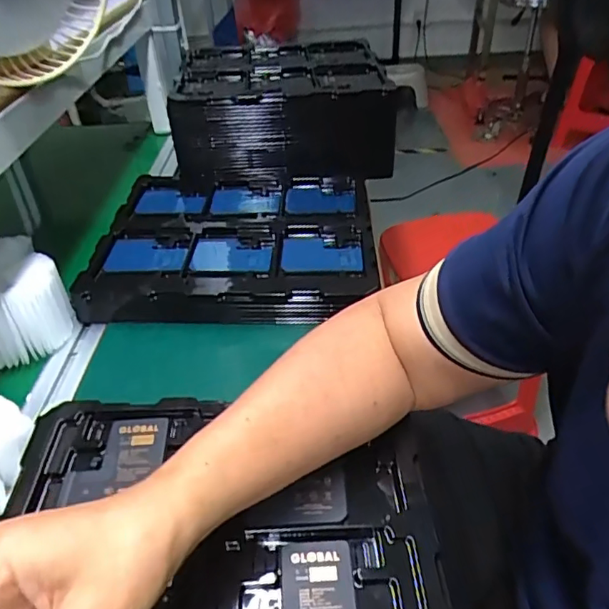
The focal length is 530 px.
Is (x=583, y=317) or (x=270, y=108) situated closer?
(x=583, y=317)

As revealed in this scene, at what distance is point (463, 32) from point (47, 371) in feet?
8.394

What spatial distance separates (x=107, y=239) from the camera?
2.095 ft

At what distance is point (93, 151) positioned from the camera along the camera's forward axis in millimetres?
920

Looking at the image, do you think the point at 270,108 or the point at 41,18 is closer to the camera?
the point at 41,18

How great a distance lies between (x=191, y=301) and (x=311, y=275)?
0.430ft

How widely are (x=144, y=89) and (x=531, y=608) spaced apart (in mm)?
939

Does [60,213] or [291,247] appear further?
[60,213]

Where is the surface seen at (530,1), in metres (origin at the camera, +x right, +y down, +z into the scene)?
(0.790, -1.060, 1.858)

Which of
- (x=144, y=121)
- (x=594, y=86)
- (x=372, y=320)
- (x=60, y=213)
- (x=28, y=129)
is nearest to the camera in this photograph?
(x=372, y=320)

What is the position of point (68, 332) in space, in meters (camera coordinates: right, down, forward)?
(-0.243, 0.028, 0.548)

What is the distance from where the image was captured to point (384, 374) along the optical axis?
0.359m

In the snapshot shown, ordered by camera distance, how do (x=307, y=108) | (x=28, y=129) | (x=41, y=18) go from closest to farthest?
(x=41, y=18)
(x=28, y=129)
(x=307, y=108)

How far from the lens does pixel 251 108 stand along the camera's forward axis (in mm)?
700

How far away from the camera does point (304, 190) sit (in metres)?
0.717

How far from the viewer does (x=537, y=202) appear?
0.933 ft

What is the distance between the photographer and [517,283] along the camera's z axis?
0.289 m

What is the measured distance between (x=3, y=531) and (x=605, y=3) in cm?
110.6

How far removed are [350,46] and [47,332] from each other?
63.1 cm

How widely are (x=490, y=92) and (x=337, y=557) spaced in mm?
2459

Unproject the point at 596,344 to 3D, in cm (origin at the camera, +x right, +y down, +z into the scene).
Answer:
(14.1, 1.9, 25.7)

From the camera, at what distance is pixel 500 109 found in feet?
7.198

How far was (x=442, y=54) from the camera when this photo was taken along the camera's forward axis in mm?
2509
